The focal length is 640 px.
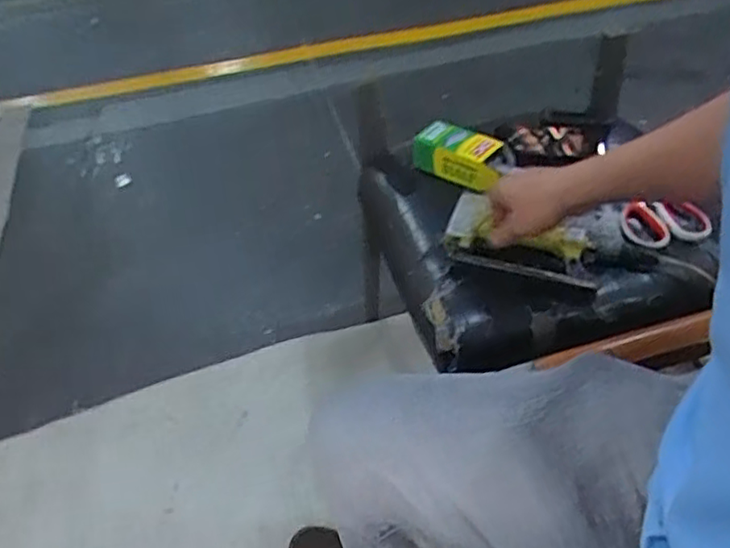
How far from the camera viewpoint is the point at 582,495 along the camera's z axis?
0.48m

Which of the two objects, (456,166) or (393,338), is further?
(393,338)

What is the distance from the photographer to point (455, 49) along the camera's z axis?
7.461ft

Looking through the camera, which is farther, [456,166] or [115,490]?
[115,490]

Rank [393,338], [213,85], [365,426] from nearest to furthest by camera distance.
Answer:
1. [365,426]
2. [393,338]
3. [213,85]

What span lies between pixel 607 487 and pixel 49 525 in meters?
0.95

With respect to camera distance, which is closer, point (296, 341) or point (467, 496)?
point (467, 496)

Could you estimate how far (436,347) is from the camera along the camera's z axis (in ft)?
2.44

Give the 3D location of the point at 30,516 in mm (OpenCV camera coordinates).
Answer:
(-557, 404, 1066)

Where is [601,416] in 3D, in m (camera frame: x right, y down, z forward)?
(0.181, 0.109, 0.489)

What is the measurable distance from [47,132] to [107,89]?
0.28 m

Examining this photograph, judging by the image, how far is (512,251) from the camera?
77.5cm

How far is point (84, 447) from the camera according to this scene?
45.83 inches

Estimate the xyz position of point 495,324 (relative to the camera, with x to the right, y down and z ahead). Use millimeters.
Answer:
(155, 59, 756)

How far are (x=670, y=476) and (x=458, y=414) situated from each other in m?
0.18

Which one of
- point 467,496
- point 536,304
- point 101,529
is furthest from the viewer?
point 101,529

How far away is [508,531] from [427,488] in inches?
2.80

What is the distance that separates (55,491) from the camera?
3.624 feet

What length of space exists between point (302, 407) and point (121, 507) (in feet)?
1.16

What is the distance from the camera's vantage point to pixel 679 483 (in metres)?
0.40

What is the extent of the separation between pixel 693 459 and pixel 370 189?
2.183ft

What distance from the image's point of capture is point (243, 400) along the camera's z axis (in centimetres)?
123.7

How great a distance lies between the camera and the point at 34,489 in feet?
3.61
